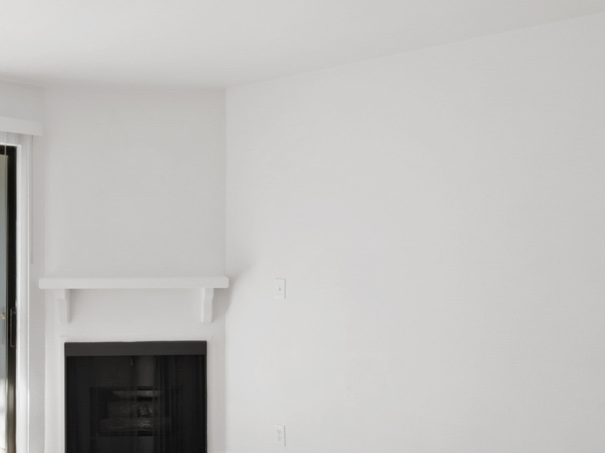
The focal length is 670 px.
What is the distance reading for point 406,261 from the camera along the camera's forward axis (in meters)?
3.64

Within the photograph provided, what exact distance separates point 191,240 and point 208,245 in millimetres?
117

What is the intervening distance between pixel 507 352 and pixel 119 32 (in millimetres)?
2378

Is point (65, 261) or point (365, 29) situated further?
point (65, 261)

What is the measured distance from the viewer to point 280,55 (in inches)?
143

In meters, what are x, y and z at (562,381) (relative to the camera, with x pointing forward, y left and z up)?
(3.22, -1.13, -0.70)

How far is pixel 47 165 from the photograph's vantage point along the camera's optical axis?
404 centimetres

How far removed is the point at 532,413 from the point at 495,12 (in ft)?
5.95

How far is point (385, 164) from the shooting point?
3721 millimetres

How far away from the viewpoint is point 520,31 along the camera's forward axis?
3.34 m

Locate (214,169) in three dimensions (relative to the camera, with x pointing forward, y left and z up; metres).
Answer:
(4.37, 0.60, 0.37)

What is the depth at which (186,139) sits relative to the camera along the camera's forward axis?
4.31 metres

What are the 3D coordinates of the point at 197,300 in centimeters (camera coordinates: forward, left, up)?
(429, 70, -48)

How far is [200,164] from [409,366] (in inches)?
71.6

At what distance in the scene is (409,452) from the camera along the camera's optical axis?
11.9ft

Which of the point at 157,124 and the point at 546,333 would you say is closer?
the point at 546,333

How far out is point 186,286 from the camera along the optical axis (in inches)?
163

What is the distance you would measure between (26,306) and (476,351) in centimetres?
261

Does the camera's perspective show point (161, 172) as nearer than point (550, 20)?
No

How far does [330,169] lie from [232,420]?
5.74ft

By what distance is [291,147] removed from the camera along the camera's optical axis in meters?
4.09
